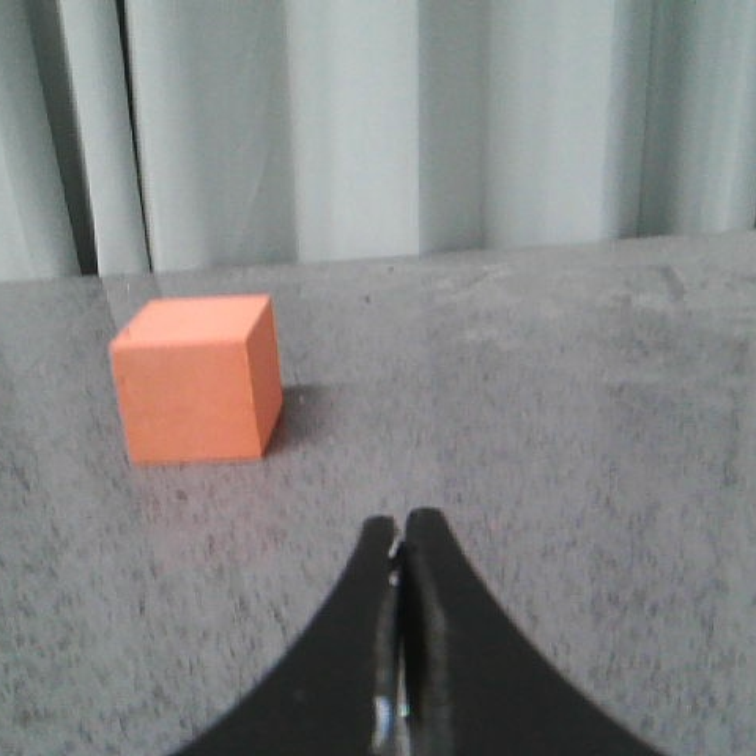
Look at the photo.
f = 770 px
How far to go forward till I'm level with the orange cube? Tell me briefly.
The approach depth from the fingertips to the orange cube is about 22.1 cm.
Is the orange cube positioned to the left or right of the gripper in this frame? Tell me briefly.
To reach the orange cube, the hand has to go left.
